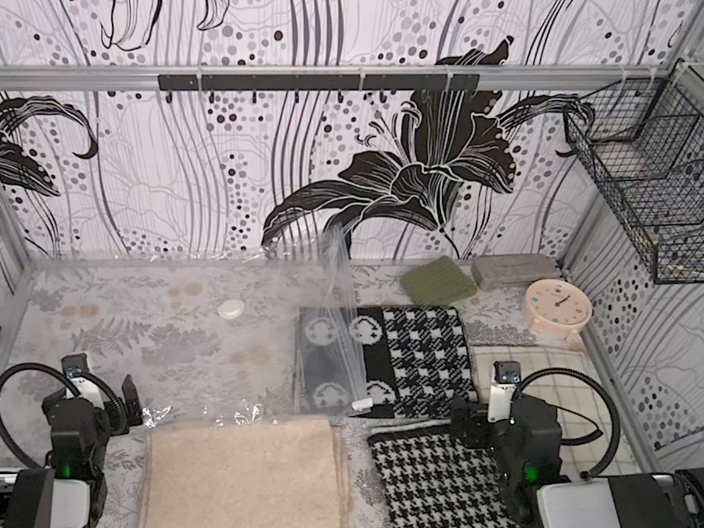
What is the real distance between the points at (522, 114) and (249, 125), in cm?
48.5
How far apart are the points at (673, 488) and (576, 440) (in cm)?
25.9
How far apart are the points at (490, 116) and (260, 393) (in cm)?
64.0
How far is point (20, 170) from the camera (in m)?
1.09
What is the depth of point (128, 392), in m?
0.87
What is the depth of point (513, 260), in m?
1.20
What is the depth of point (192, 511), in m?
0.85
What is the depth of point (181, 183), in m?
1.12
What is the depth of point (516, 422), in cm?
74.3
